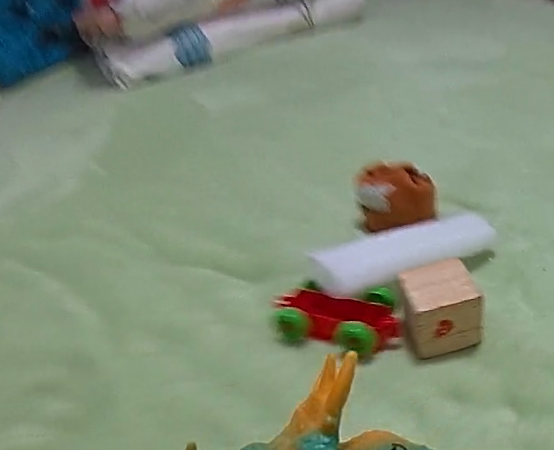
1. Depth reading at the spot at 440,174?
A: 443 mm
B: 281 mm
A: 443 mm
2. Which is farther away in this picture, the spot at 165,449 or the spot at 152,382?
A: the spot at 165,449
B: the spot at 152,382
B: the spot at 152,382
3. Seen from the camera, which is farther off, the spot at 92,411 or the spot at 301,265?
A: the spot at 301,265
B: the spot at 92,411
A: the spot at 301,265
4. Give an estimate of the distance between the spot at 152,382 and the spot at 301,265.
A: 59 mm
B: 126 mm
B: 126 mm
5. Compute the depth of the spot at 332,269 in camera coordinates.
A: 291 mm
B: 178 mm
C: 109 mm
A: 291 mm
